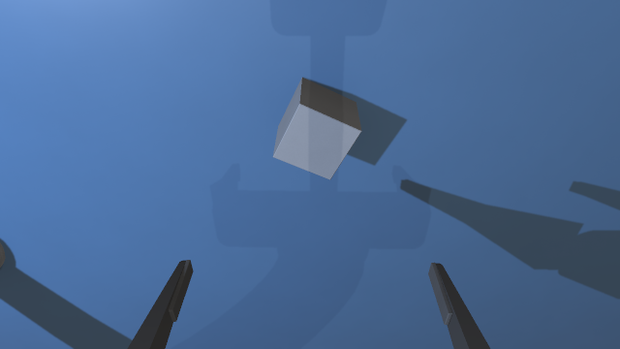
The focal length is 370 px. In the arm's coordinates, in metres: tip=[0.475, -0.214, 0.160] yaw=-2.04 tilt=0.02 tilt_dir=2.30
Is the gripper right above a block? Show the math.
Block: pixel (317, 129)
Going straight down, the gripper lands at: (312, 149)
Error right in the picture: about 0.002 m
Error up in the picture: about 0.013 m
Picture right, in the arm's axes = (cos(yaw), sin(yaw)) = (cos(-2.04), sin(-2.04)) = (-0.452, -0.892)
Picture up, in the arm's axes = (-sin(yaw), cos(yaw)) = (0.892, -0.452)
Move = error right * picture right + error up * picture up = 0.002 * (-0.452, -0.892) + 0.013 * (0.892, -0.452) = (0.011, -0.008) m
New position = tip + move = (0.475, -0.214) + (0.011, -0.008) = (0.486, -0.222) m
Distance to move = sqrt(0.011^2 + (-0.008)^2) = 0.014 m
Lined up (within 0.02 m)? 0.014 < 0.02, so yes
